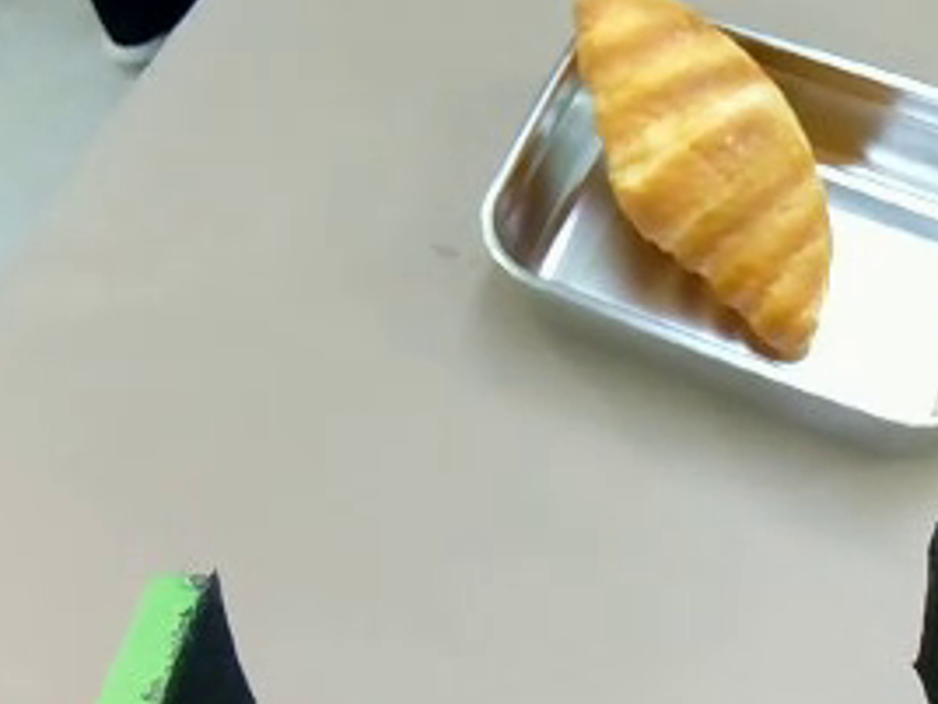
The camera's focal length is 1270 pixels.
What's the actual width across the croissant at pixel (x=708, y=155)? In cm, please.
roughly 6.7 cm
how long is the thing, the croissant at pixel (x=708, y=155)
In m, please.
0.125 m or so.
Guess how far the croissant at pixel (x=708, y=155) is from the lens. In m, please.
Roughly 0.423 m.
